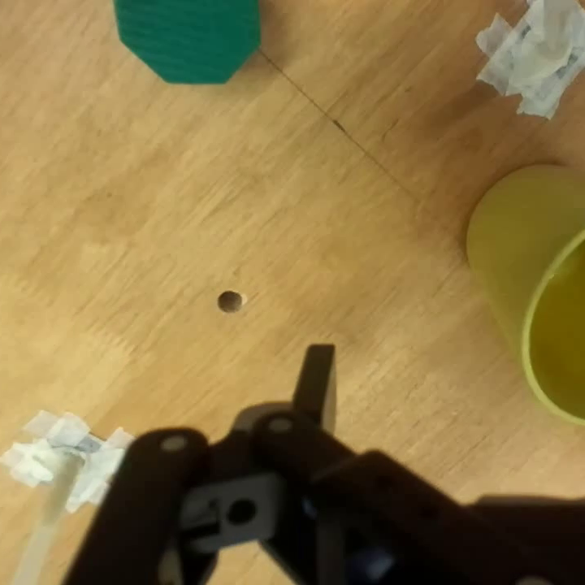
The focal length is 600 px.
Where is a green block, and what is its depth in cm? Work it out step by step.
Pixel: (192, 37)
Opposite edges: (122, 41), (259, 41)
Size in pixels = 259 - 122 = 137 px
Real size: about 3.6 cm
Depth = focal length * real size / size in pixels = 600 * 3.6 / 137 = 15.8 cm
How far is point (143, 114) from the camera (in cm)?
20.3
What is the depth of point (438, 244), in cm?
24.6
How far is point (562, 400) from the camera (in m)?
0.191
